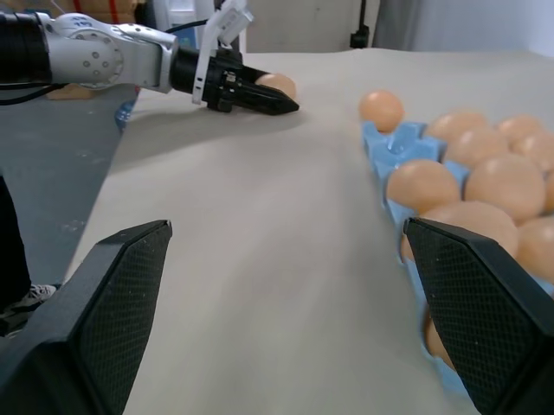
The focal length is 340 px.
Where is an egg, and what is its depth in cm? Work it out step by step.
Position in the image: (421, 185)
Edge pixels: (387, 197), (451, 174)
Size in pixels = √((451 - 387)² + (197 - 174)²) = 68 px
True size ≈ 3.9 cm
Distance = focal length × true size / size in pixels = 340 × 3.9 / 68 = 19.5 cm
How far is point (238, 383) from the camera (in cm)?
14.1
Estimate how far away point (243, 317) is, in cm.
16.7
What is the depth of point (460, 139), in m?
0.25
